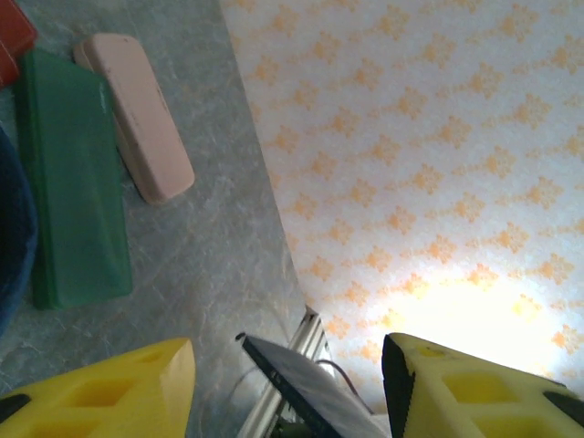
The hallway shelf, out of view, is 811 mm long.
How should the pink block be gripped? Close the fingers gently across its narrow sides, keeping clear of the green block beside it.
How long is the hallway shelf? 811 mm
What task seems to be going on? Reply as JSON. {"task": "possibly picking up or sorting colored blocks", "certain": false}
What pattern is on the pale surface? It has rows of small orange flowers on a whitish background.
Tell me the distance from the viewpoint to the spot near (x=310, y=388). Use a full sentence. The spot near (x=310, y=388) sits 8.5 inches from the camera.
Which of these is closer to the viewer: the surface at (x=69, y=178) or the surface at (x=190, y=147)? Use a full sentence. Of the surface at (x=190, y=147) and the surface at (x=69, y=178), the one nearer the lens is the surface at (x=69, y=178).
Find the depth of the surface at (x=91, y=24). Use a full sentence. In this image, the depth of the surface at (x=91, y=24) is roughly 13.9 inches.
